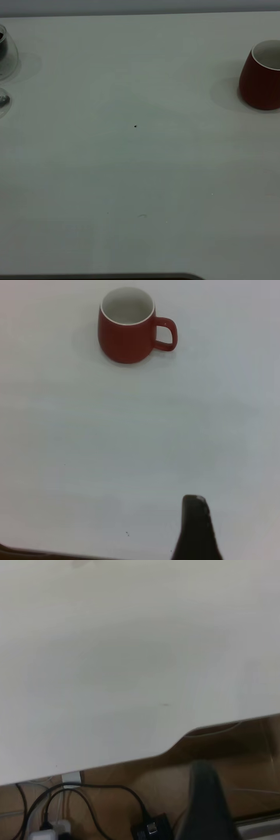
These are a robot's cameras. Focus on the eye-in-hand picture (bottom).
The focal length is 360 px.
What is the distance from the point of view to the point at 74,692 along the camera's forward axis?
1.499 feet

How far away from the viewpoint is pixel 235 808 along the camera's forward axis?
1.243 meters

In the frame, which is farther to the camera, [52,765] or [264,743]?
[264,743]

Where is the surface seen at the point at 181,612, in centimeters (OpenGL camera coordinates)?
(5.4, 11.6, -47.5)

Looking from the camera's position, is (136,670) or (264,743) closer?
(136,670)

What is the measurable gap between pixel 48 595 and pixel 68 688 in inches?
5.26

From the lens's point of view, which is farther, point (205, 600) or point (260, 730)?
point (260, 730)

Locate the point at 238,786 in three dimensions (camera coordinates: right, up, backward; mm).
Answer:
(348, -305, -1257)

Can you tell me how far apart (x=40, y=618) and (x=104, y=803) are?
3.171ft

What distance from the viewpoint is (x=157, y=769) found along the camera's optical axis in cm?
131.2

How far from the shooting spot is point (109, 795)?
1317mm

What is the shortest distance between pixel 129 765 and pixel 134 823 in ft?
0.682

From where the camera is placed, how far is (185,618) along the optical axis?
474mm

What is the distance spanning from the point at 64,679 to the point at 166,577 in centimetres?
19.4

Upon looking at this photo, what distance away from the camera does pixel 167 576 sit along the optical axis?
487mm

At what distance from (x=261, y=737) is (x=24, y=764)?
1.028m

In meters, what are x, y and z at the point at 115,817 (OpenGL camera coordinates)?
(-0.090, -0.428, -1.301)

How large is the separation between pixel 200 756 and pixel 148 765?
19.5 centimetres

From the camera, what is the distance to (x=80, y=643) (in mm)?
471

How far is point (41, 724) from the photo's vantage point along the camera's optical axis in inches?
17.66

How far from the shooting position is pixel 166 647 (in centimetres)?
46.6
